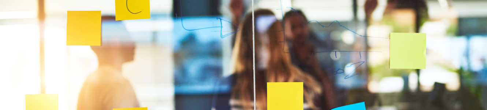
<question>Say whether the surface at (15, 83) is located less than 78 cm from the camera that shot this.</question>
<answer>Yep</answer>
<question>is the camera less than 30 cm away from the yellow paper square at (407, 50)</question>
<answer>Nope</answer>
<question>the camera and the surface at (460, 81) less than 40 cm apart?</question>
<answer>Nope</answer>
<question>depth from camera for the surface at (412, 90)
Report lengths in centimetres. Round it.</question>
<answer>About 57 cm</answer>
<question>At what distance from the camera does the surface at (226, 6) appear in centimetres? Round it.</question>
<answer>About 55 cm</answer>
<question>Report the point-to-point distance between the surface at (226, 6) and the yellow paper square at (407, 50). Report lengths in centimetres. Round it.</question>
<answer>About 39 cm</answer>
